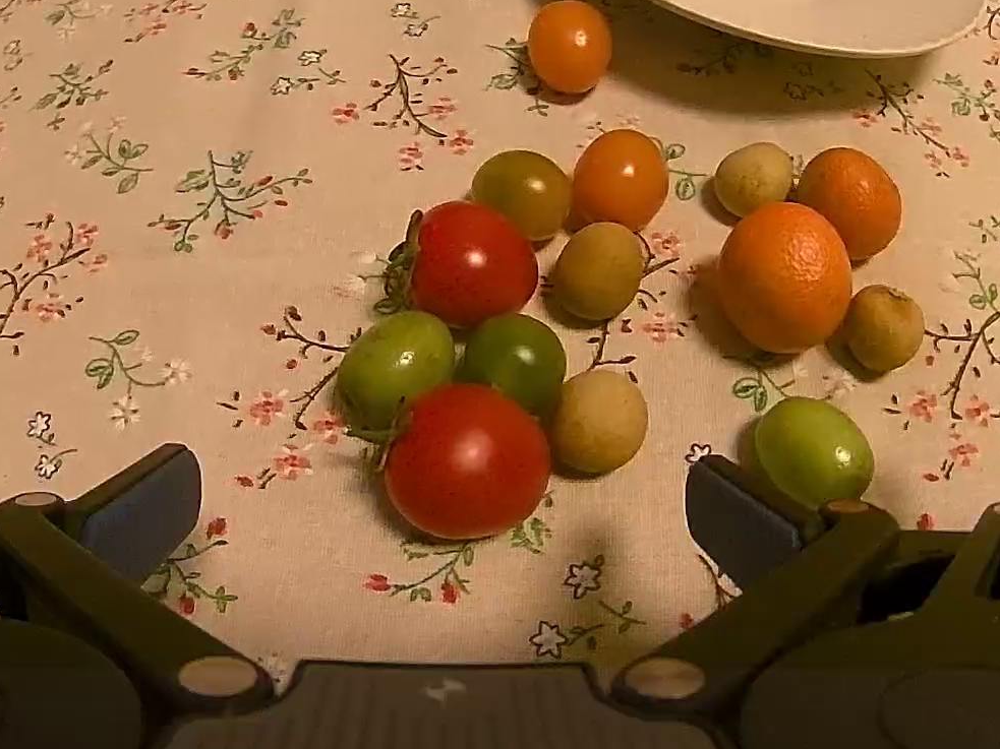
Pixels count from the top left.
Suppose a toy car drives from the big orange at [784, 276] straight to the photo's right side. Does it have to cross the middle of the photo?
no

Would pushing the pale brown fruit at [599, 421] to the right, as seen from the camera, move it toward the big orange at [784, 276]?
yes

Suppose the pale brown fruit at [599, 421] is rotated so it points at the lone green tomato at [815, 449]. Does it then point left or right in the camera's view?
right

